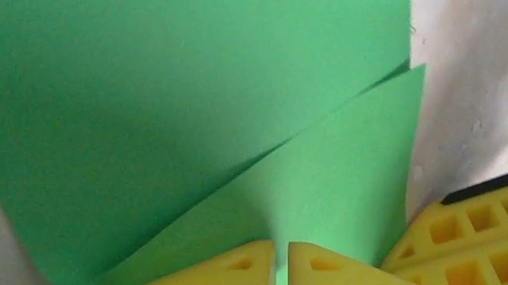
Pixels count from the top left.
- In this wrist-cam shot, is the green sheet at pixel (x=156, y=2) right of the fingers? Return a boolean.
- False
